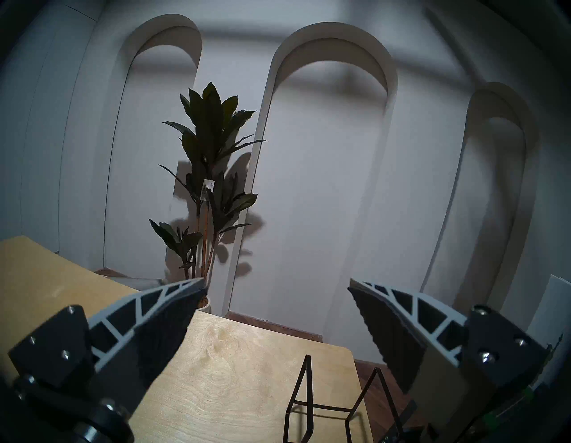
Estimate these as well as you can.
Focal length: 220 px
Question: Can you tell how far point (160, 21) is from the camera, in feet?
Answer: ~4.4 feet

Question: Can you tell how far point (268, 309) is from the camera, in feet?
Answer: ~5.6 feet

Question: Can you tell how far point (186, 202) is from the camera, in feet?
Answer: ~4.8 feet

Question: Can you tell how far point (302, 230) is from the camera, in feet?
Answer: ~5.2 feet

